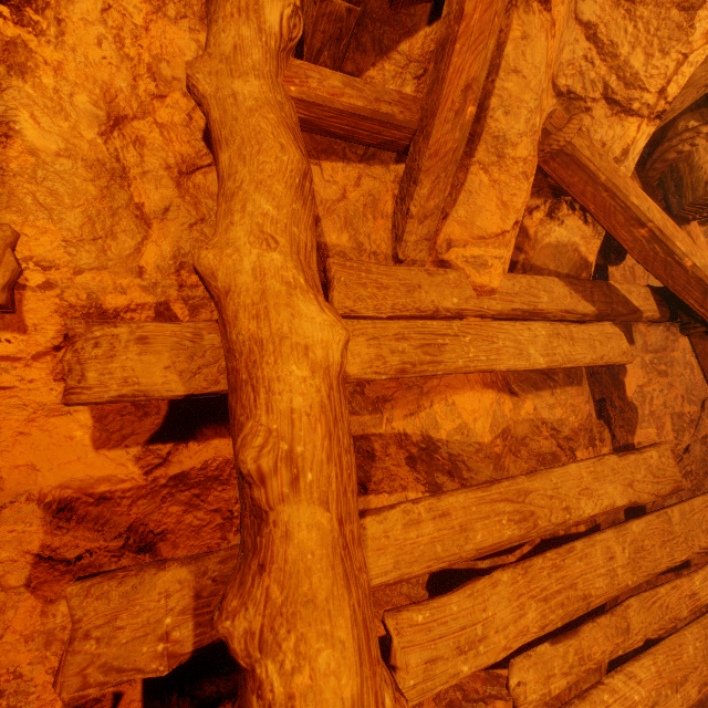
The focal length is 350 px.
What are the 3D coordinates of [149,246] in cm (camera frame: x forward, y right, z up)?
(127, -73, 39)

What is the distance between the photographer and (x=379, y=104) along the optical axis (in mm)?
1450

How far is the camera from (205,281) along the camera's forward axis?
1.01m

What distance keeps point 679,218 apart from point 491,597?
8.06 ft

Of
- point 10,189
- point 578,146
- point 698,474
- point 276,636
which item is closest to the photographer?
point 276,636

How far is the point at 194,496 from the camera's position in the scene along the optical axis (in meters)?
1.31

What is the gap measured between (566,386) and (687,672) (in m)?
1.34

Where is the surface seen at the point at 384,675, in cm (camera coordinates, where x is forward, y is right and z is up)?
(87, 7, -79)

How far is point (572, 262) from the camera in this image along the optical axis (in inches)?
84.4

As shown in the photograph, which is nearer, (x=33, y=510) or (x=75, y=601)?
(x=75, y=601)

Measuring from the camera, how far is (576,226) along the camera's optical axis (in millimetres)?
2102

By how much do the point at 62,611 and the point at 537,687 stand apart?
1613mm

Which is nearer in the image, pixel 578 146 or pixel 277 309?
pixel 277 309

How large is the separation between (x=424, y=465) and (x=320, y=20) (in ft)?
6.21

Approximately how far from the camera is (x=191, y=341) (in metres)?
1.14

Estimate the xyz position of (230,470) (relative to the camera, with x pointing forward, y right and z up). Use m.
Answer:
(1.37, -0.48, -0.45)

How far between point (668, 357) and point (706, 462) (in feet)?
2.83

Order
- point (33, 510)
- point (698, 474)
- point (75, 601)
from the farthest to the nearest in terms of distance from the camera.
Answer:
point (698, 474) → point (33, 510) → point (75, 601)

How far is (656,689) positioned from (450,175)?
230 cm

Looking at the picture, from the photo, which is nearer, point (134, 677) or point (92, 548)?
point (134, 677)

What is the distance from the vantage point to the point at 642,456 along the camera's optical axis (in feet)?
5.97

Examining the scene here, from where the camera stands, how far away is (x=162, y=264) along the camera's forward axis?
129 cm

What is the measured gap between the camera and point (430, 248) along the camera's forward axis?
5.66ft
